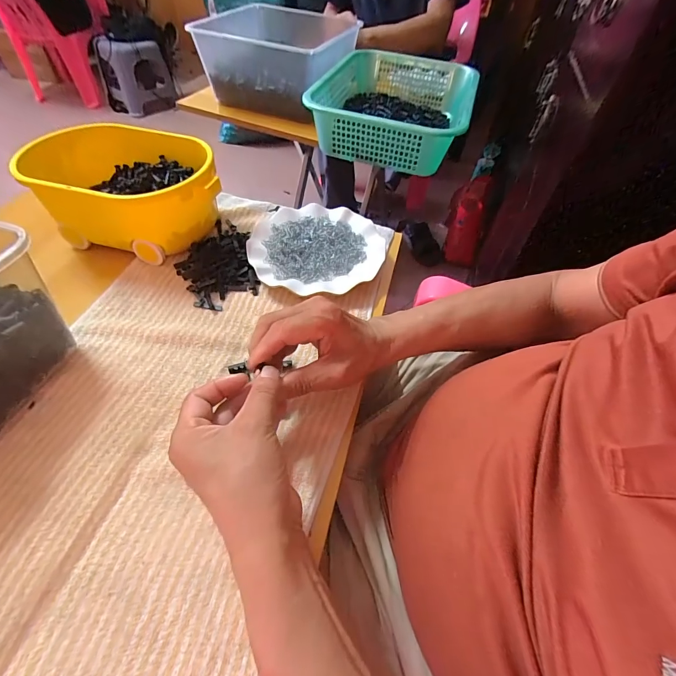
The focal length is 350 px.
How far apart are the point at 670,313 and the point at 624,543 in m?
0.139

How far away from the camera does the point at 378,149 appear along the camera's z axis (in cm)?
64.4

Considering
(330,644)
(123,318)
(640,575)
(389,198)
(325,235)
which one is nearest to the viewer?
(640,575)

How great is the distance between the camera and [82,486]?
310 mm

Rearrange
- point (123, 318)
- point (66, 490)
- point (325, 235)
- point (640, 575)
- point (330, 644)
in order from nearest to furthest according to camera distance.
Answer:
point (640, 575)
point (330, 644)
point (66, 490)
point (123, 318)
point (325, 235)

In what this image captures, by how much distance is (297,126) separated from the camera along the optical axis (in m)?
0.752

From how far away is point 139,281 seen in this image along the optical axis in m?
0.453

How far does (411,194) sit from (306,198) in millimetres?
482

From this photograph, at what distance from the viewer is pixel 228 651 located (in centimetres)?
25.4

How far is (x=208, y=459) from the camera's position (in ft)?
0.766

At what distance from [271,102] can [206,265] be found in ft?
2.108

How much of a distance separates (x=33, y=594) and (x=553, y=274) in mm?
545

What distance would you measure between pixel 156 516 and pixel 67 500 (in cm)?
7.7

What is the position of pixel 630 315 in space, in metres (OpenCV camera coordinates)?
(0.199, -0.016, 0.238)

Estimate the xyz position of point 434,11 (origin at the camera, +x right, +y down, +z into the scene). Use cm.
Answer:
(28.9, -97.5, 101.0)

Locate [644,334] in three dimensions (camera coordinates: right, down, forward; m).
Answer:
(0.192, -0.003, 0.219)

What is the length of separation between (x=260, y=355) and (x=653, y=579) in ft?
0.861

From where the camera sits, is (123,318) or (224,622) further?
(123,318)

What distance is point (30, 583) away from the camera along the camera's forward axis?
10.63 inches

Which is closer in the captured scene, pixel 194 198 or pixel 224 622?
pixel 224 622

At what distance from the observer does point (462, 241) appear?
1238 mm

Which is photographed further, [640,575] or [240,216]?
[240,216]

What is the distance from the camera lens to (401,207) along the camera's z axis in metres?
1.513
